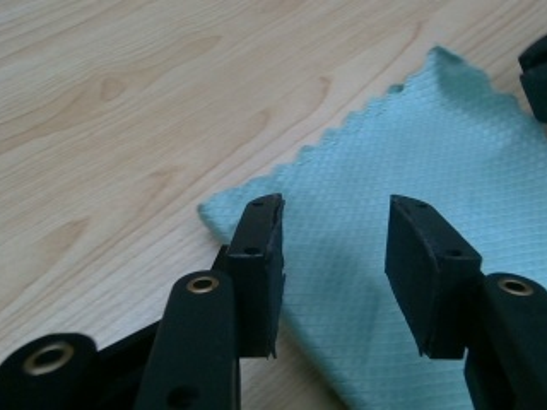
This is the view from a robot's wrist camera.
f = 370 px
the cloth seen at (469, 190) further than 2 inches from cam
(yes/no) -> Yes.
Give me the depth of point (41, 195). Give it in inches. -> 5.8 inches.
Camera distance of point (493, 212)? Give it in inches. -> 4.5 inches.
